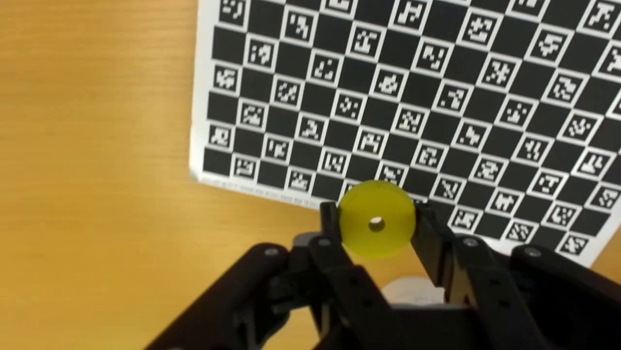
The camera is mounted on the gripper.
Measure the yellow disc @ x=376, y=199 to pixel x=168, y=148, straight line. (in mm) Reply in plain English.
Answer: 168 mm or so.
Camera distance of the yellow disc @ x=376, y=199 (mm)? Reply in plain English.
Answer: I'd say 163 mm.
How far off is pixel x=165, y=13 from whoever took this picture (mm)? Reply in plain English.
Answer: 225 mm.
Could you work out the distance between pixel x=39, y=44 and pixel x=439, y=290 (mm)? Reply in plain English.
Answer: Around 334 mm.
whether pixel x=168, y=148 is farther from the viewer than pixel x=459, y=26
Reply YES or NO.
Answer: YES
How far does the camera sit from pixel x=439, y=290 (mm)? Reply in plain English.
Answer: The camera is 275 mm from pixel x=439, y=290.
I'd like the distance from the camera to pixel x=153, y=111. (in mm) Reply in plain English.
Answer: It's roughly 250 mm from the lens.
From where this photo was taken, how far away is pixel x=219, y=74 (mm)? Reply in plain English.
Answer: Around 227 mm.
